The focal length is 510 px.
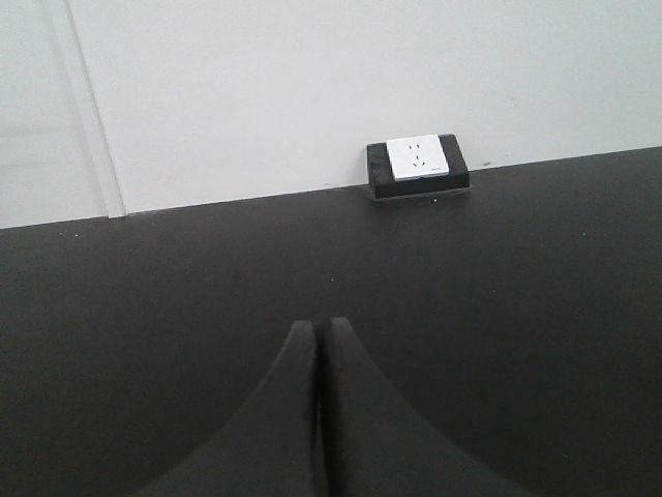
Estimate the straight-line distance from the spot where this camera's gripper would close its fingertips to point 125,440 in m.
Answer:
0.30

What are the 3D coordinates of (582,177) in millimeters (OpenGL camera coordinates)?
(397, 71, -775)

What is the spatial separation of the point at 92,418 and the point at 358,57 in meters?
0.63

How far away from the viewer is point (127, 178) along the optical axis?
33.90 inches

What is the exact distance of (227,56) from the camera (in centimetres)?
79.9

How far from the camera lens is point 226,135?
84.3cm

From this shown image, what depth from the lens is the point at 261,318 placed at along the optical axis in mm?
498

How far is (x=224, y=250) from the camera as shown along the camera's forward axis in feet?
2.22

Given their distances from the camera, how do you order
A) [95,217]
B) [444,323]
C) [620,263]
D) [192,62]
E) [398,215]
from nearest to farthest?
[444,323] < [620,263] < [398,215] < [192,62] < [95,217]

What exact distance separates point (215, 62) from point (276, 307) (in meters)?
0.46

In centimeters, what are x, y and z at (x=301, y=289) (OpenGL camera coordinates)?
(-1.9, -6.9, -54.5)

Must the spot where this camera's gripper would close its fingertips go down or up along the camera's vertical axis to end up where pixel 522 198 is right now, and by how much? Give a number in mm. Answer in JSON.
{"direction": "up", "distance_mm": 67}

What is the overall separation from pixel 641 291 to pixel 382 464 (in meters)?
0.49

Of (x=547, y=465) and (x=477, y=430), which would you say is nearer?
(x=547, y=465)

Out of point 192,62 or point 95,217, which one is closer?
point 192,62

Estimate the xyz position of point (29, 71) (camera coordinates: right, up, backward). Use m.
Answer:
(-0.446, 0.235, -0.790)

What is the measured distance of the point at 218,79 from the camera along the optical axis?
811 mm

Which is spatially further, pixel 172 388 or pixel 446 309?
pixel 446 309

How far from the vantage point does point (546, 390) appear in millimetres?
357

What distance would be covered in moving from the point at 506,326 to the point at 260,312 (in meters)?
0.23

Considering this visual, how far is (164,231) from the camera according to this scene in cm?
77.0

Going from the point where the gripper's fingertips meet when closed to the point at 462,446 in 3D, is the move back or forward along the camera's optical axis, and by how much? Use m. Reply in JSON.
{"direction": "forward", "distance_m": 0.199}

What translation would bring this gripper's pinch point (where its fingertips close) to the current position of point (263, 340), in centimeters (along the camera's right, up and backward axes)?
(-5.1, -7.4, -34.1)

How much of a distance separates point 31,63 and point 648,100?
0.99 metres

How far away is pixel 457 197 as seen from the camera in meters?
0.76

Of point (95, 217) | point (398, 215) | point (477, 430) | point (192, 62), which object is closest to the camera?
point (477, 430)

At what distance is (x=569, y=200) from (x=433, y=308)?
333 millimetres
